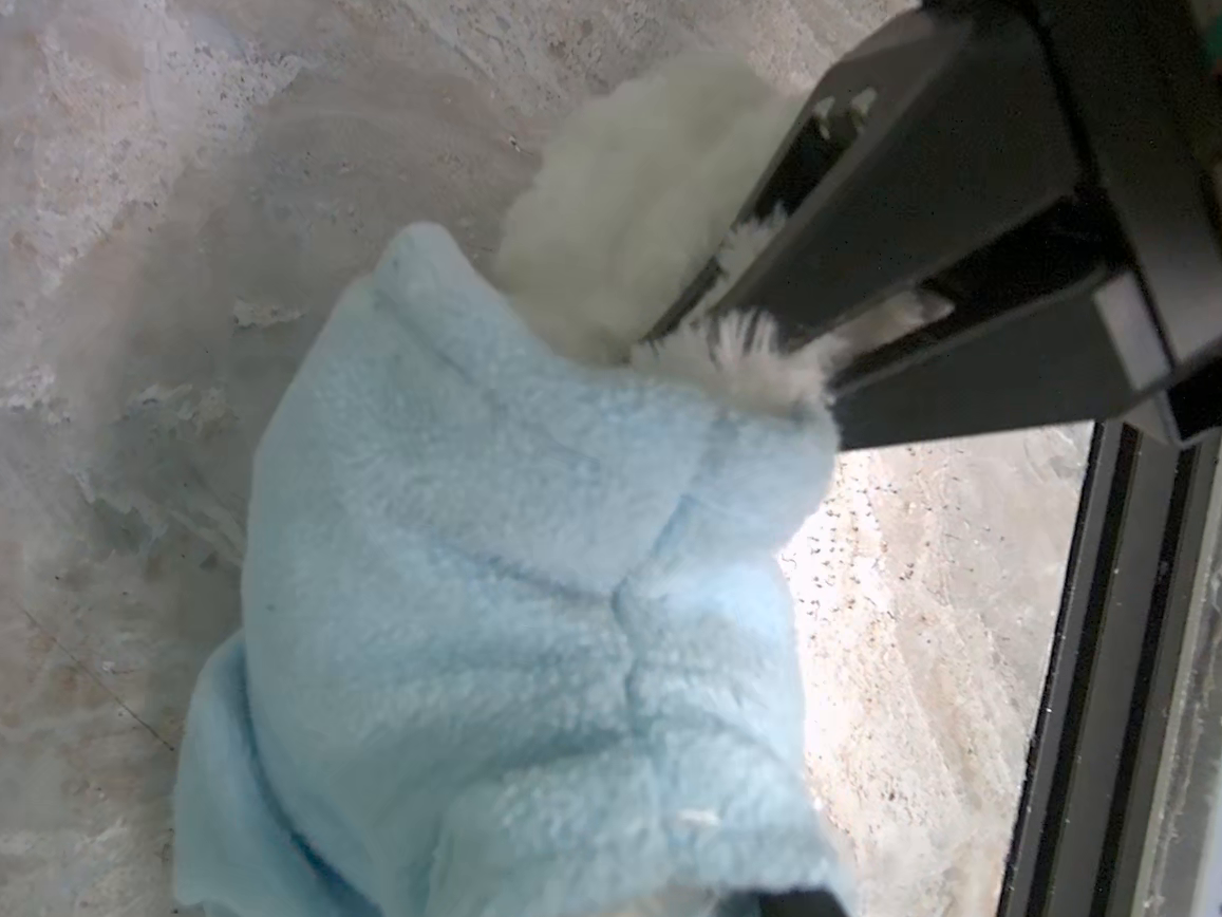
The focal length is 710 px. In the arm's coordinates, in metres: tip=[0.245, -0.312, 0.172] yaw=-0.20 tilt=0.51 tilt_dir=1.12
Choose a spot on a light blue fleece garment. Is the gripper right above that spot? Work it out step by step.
Light blue fleece garment: at (494, 714)
Going straight down, the gripper lands at: (646, 879)
Error right in the image ≈ -0.019 m
Error up in the image ≈ 0.023 m
Image right, in the arm's axes = (cos(yaw), sin(yaw)) = (cos(-0.20), sin(-0.20)) = (0.980, -0.199)
Image up, in the arm's axes = (-sin(yaw), cos(yaw)) = (0.199, 0.980)
Move = error right · image right + error up · image up = -0.019 · (0.980, -0.199) + 0.023 · (0.199, 0.980) = (-0.014, 0.026) m
New position = tip + move = (0.245, -0.312) + (-0.014, 0.026) = (0.231, -0.286) m
Distance to move = √((-0.014)² + 0.026²) = 0.030 m
Lined up (within 0.02 m)? 0.030 ≥ 0.02, so no
